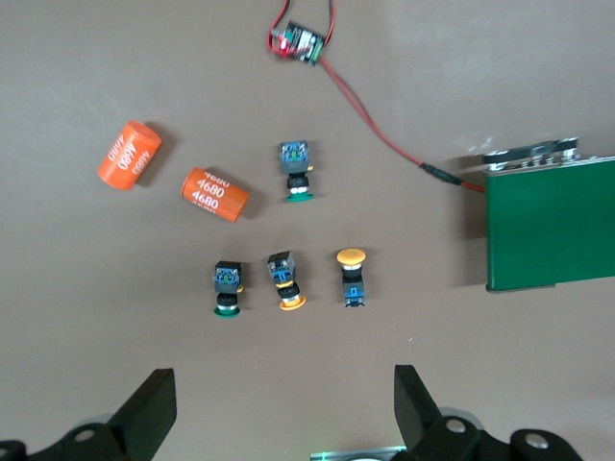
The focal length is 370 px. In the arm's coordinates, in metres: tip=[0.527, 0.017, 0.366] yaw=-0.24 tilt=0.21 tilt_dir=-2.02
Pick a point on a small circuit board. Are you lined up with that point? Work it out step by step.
Small circuit board: at (297, 44)
Spot straight below the gripper: (314, 201)
Gap right in the image: about -0.019 m
Gap up in the image: about 0.199 m
Image right, in the arm's axes = (cos(yaw), sin(yaw)) = (cos(-0.24), sin(-0.24)) = (0.971, -0.238)
Image up, in the arm's axes = (-sin(yaw), cos(yaw)) = (0.238, 0.971)
Move = gap right * image right + gap up * image up = -0.019 * (0.971, -0.238) + 0.199 * (0.238, 0.971) = (0.029, 0.198) m
Target = tip + move = (0.527, 0.017) + (0.029, 0.198) = (0.556, 0.215) m
Distance to move = sqrt(0.029^2 + 0.198^2) = 0.200 m
Lined up (within 0.02 m)? 0.200 >= 0.02, so no
